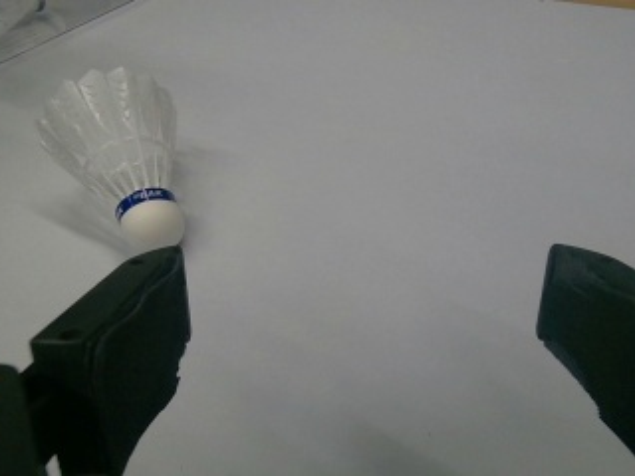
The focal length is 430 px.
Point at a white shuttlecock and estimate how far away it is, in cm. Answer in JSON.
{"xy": [106, 125], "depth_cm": 18.8}
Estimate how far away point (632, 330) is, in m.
0.072
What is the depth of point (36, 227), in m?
0.207
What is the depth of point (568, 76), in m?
0.278
